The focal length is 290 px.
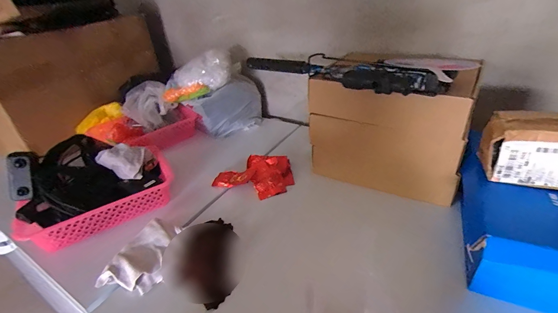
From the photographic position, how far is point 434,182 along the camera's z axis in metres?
0.60

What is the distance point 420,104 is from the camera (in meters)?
0.54

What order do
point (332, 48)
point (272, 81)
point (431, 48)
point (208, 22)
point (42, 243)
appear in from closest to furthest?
point (42, 243), point (431, 48), point (332, 48), point (272, 81), point (208, 22)

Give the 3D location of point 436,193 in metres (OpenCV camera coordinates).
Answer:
(0.334, 0.079, 0.614)

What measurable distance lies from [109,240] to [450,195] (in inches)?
28.58

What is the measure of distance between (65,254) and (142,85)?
0.61 meters

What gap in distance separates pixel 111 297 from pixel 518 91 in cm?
94.3

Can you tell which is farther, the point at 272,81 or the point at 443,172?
the point at 272,81

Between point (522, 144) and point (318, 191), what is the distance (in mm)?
379

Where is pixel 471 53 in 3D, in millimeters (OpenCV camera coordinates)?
(468, -250, 704)

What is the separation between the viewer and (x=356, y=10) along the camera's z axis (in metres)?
0.78

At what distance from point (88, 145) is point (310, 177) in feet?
1.82

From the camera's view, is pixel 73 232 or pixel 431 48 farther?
pixel 431 48

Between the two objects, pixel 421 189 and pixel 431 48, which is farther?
pixel 431 48

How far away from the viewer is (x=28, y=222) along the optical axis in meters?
0.59

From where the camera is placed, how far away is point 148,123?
96.2 centimetres

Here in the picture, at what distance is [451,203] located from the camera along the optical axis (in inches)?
23.99

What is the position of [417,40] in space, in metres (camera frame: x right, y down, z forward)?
(0.365, -0.305, 0.762)

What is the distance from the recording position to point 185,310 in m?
0.51

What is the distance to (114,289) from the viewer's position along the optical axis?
20.42 inches

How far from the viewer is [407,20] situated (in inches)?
29.60

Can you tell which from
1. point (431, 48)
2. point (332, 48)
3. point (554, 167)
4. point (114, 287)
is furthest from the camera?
point (332, 48)

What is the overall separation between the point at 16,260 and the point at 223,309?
0.67 metres
